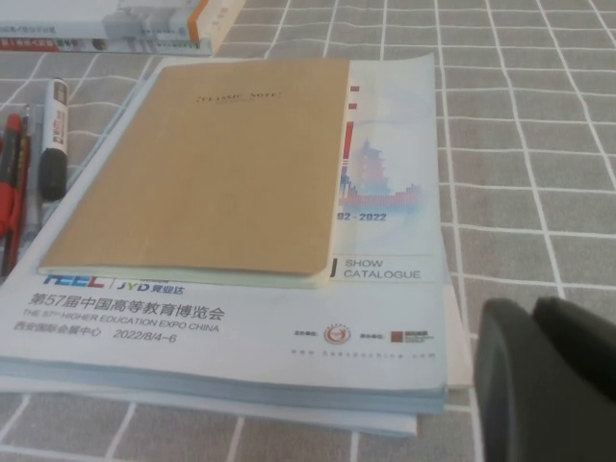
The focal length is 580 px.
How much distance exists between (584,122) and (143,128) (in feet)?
0.96

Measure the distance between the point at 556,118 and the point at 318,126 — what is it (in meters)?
0.17

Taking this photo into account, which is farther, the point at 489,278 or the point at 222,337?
the point at 489,278

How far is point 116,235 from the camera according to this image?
0.986 ft

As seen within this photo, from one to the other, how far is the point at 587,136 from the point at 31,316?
349 millimetres

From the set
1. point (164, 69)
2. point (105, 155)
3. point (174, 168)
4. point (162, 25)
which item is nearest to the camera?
point (174, 168)

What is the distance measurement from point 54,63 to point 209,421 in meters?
0.38

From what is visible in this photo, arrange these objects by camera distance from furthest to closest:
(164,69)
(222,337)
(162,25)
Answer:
(162,25) → (164,69) → (222,337)

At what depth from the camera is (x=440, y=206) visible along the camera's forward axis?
1.112 ft

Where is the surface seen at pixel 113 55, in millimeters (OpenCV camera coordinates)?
(-160, -156, 499)

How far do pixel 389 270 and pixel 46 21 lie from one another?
39.2 cm

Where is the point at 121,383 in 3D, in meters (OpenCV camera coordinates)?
(-0.078, 0.064, 0.255)

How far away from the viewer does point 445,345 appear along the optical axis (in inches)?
9.69

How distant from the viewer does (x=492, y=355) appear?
0.11 m

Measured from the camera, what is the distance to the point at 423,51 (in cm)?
48.6

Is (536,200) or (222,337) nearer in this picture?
(222,337)

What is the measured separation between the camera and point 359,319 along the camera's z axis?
261 millimetres

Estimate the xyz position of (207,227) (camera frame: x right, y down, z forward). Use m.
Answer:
(-0.048, -0.005, 0.299)

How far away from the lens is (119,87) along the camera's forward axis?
46.1 cm

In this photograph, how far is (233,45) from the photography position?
1.679 ft

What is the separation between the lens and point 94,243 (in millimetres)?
298

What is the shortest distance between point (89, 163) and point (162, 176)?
0.193 ft

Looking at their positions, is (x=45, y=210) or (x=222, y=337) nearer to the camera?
(x=222, y=337)
